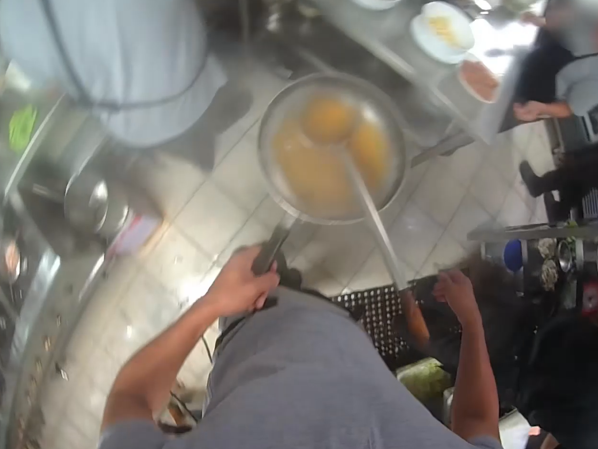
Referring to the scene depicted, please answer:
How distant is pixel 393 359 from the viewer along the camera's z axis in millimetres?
1506

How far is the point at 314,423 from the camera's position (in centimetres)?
23.2

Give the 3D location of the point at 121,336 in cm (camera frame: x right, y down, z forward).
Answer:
(-108.6, 69.1, 145.8)

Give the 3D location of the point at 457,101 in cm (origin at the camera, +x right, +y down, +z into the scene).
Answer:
(43.5, -33.9, 67.8)

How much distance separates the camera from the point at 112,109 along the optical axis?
0.550m

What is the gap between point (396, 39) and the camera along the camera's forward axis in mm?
714

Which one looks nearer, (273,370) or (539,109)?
(273,370)

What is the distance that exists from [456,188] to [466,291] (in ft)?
3.845

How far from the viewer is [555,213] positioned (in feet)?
5.525

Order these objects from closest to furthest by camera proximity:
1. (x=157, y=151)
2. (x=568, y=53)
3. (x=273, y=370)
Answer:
(x=273, y=370), (x=568, y=53), (x=157, y=151)

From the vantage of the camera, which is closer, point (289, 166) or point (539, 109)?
point (289, 166)

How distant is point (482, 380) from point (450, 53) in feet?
2.635

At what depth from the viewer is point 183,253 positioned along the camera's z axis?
148.8 centimetres

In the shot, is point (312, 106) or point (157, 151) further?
point (157, 151)

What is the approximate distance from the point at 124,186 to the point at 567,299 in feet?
7.294

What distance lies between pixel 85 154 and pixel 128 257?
24.11 inches

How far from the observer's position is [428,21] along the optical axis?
61.8 cm

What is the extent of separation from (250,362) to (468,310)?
42.7cm

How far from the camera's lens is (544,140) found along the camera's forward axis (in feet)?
5.227

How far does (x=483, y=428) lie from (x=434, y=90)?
826mm

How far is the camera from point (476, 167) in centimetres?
152.5

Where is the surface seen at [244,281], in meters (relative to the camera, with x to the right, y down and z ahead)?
(-0.081, 0.085, 0.425)

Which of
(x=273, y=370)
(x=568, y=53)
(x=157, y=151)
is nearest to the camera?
(x=273, y=370)
